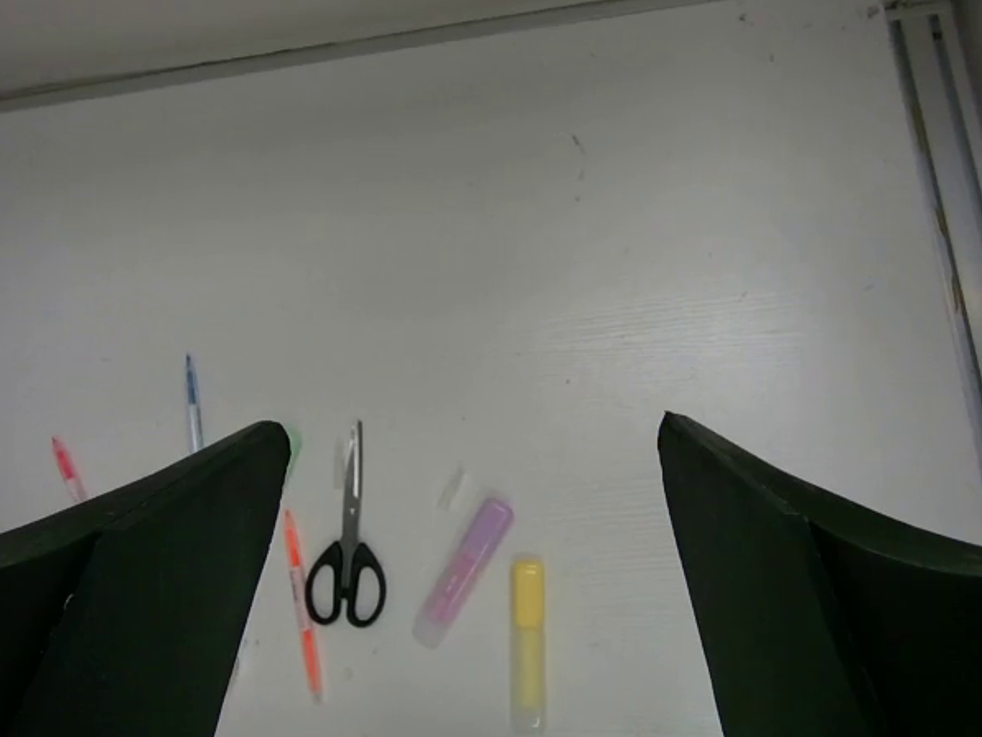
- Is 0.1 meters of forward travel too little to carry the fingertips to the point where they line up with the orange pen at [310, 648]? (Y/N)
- N
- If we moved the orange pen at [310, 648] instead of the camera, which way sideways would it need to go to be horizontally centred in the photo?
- Right
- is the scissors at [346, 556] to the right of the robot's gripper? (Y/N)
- N
